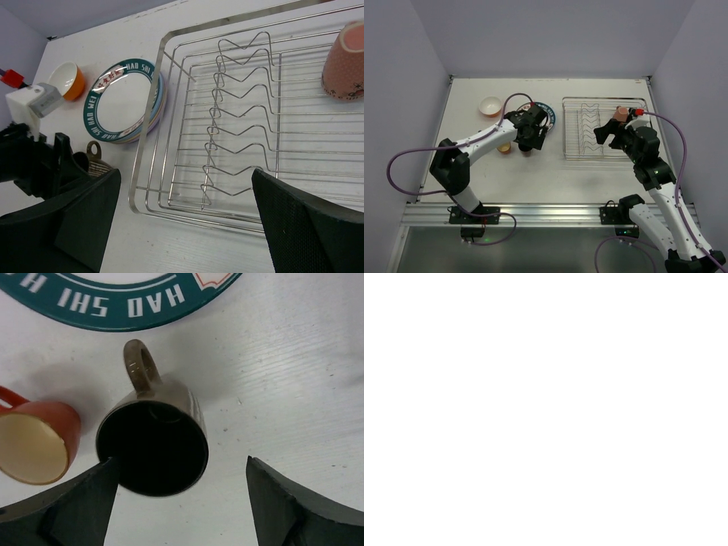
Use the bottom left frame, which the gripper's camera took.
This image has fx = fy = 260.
In the comparison of the brown mug at pixel <154, 440> and the orange mug at pixel <33, 440>, the gripper's nearest is the brown mug.
